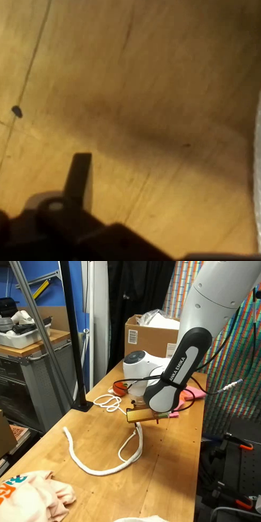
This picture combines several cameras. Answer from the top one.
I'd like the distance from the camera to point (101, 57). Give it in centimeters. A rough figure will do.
17
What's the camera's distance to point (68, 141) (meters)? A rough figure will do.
0.19
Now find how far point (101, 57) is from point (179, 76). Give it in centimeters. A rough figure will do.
3
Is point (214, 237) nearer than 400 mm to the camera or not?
yes
